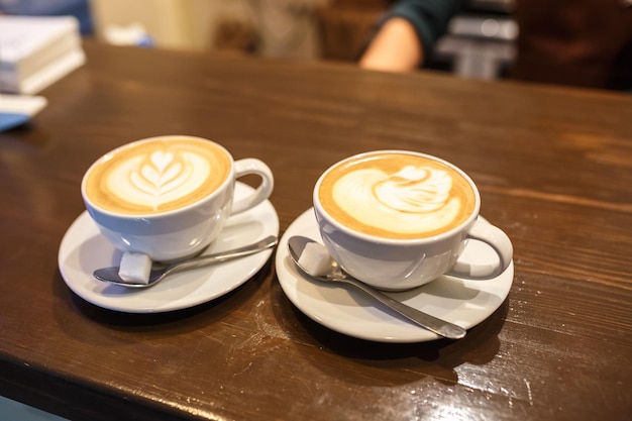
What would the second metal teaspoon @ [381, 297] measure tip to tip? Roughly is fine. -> The actual length of the second metal teaspoon @ [381, 297] is close to 12 centimetres.
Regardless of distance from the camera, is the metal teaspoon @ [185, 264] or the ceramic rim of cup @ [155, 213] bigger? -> When sizing up the metal teaspoon @ [185, 264] and the ceramic rim of cup @ [155, 213], the larger one is the metal teaspoon.
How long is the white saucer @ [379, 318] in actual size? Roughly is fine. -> The longest side of the white saucer @ [379, 318] is approximately 14 centimetres.
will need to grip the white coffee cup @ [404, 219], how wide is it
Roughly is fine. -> Edge to edge, the white coffee cup @ [404, 219] spans 9 centimetres.
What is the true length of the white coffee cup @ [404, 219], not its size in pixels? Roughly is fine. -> End to end, the white coffee cup @ [404, 219] spans about 13 centimetres.
